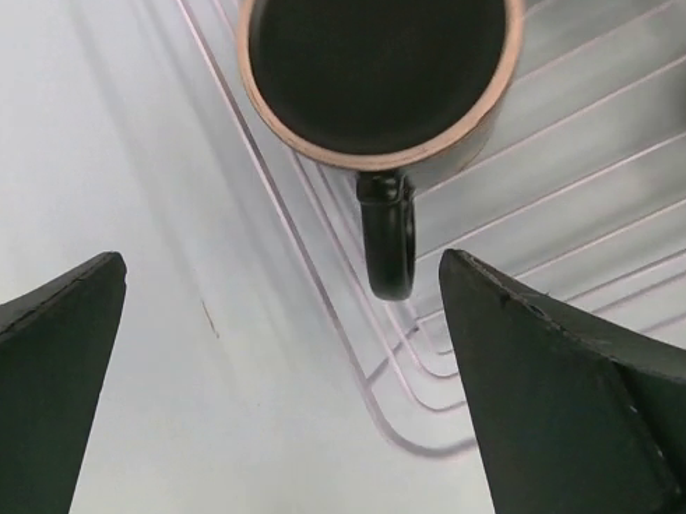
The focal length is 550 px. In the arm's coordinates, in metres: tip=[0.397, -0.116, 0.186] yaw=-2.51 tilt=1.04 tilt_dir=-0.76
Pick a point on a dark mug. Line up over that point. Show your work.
Dark mug: pixel (380, 37)
Where the gripper would land: (372, 265)
Gap right in the image ≈ 0.024 m
Gap up in the image ≈ 0.082 m
Image right, in the arm's axes = (cos(yaw), sin(yaw)) = (cos(-2.51), sin(-2.51)) = (-0.807, -0.590)
Image up, in the arm's axes = (-sin(yaw), cos(yaw)) = (0.590, -0.807)
Move = gap right * image right + gap up * image up = 0.024 * (-0.807, -0.590) + 0.082 * (0.590, -0.807) = (0.029, -0.080) m
Goal = tip + move = (0.397, -0.116) + (0.029, -0.080) = (0.426, -0.196) m
Distance to move = sqrt(0.029^2 + (-0.080)^2) = 0.085 m
Lined up to begin with (within 0.02 m)? 0.085 >= 0.02, so no
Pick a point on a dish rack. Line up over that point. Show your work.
Dish rack: pixel (594, 197)
Where the gripper would land: (372, 265)
Gap right in the image ≈ 0.118 m
Gap up in the image ≈ 0.034 m
Image right, in the arm's axes = (cos(yaw), sin(yaw)) = (cos(-2.51), sin(-2.51)) = (-0.807, -0.590)
Image up, in the arm's axes = (-sin(yaw), cos(yaw)) = (0.590, -0.807)
Move = gap right * image right + gap up * image up = 0.118 * (-0.807, -0.590) + 0.034 * (0.590, -0.807) = (-0.075, -0.097) m
Goal = tip + move = (0.397, -0.116) + (-0.075, -0.097) = (0.322, -0.213) m
Distance to move = sqrt((-0.075)^2 + (-0.097)^2) = 0.123 m
Lined up to begin with (within 0.02 m)? 0.123 >= 0.02, so no
